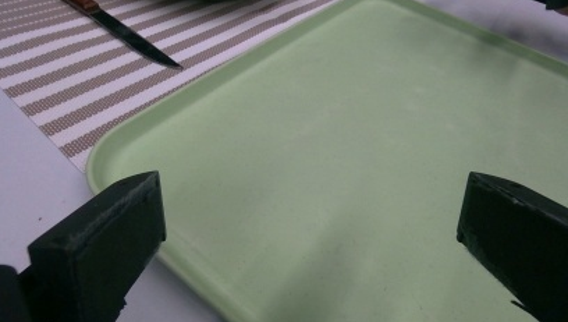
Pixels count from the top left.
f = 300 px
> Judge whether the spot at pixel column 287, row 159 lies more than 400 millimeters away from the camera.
No
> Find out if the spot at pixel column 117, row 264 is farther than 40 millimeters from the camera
Yes
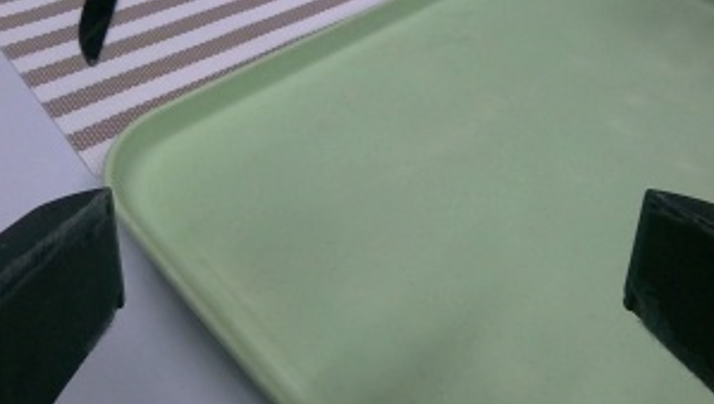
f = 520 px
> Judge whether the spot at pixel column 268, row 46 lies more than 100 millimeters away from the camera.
Yes
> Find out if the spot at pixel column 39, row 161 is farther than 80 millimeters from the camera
Yes
